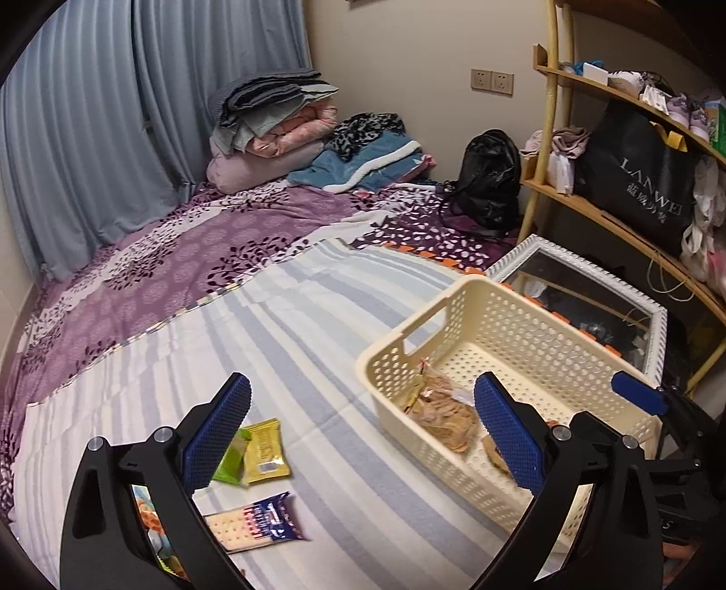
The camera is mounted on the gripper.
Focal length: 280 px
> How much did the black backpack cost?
Can't tell from the photo.
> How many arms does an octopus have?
Eight.
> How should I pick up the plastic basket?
Lift it level, by its handle openings.
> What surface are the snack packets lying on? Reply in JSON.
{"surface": "striped bed sheet"}
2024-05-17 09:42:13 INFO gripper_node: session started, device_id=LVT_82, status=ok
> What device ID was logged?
LVT_82
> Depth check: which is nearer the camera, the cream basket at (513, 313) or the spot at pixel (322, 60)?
the cream basket at (513, 313)
